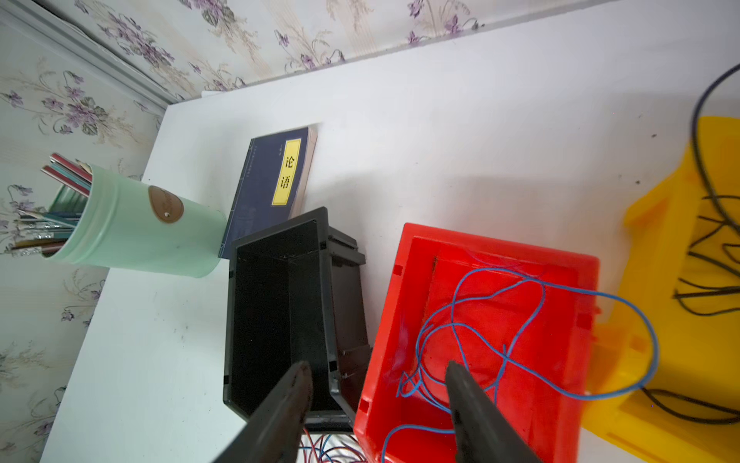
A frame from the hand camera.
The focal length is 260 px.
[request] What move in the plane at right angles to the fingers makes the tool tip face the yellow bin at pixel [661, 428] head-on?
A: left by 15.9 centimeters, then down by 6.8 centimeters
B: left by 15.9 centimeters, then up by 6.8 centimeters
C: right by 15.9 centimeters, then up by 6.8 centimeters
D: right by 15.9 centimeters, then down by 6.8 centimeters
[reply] D: right by 15.9 centimeters, then down by 6.8 centimeters
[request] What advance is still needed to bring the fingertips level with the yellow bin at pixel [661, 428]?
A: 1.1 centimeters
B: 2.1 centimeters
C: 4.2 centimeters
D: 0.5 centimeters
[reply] B: 2.1 centimeters
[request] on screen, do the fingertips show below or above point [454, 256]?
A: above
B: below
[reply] B: below
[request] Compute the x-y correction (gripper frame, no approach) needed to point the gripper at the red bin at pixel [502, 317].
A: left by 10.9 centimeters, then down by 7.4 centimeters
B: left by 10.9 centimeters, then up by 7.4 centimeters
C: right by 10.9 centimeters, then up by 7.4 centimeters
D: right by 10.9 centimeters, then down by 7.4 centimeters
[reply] D: right by 10.9 centimeters, then down by 7.4 centimeters
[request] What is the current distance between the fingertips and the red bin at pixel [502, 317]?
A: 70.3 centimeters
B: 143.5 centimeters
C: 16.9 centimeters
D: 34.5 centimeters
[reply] C: 16.9 centimeters
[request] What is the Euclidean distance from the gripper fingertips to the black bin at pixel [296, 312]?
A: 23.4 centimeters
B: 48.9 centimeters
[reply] A: 23.4 centimeters
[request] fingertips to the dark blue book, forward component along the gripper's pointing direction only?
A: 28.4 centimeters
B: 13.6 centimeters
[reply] A: 28.4 centimeters
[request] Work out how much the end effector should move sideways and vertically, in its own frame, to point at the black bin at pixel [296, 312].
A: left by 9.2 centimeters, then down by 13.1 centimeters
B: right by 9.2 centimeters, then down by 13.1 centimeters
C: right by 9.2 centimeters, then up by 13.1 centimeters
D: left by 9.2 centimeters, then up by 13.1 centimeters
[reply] A: left by 9.2 centimeters, then down by 13.1 centimeters
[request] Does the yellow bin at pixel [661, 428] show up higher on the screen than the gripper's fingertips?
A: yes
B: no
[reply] B: no
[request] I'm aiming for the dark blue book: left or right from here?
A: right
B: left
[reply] B: left
